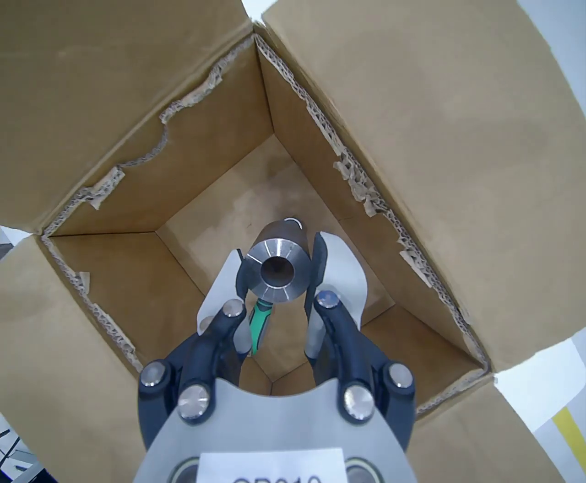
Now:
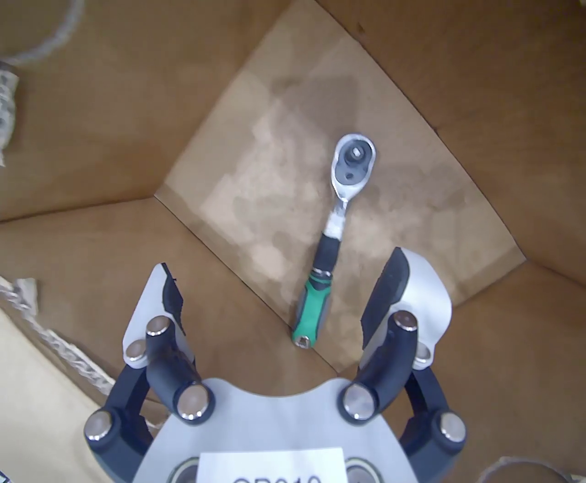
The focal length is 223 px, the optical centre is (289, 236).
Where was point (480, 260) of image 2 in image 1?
[366, 300]
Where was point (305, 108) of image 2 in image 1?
[267, 196]
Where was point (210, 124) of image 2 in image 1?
[207, 194]
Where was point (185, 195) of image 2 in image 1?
[179, 235]
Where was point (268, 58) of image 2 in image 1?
[249, 165]
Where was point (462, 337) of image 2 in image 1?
hidden
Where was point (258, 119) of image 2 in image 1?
[238, 197]
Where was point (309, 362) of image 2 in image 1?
[248, 368]
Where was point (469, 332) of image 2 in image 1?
hidden
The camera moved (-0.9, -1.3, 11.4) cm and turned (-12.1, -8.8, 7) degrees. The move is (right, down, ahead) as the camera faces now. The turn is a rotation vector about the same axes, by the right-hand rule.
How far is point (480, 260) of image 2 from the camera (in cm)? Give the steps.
Match in image 1: (366, 300)
Lens distortion: too large to triangulate
Depth by eye ≈ 19.3 cm
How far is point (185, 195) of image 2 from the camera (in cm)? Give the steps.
Match in image 1: (179, 235)
Lens distortion: small
Without the rotation = (179, 235) rotated by (12.1, 8.8, -7) degrees = (215, 200)
Disparity in x = 215 - 185 = 30 px
Pixels from centre = 215 - 289 = -74 px
Depth = (focal length · move right - pixels from centre · move ahead) / disparity = (223 · (-0.9) - (-74) · 11.4) / 30 = (-200.7 - (-843.6)) / 30 = 642.9 / 30 = 21.4 cm
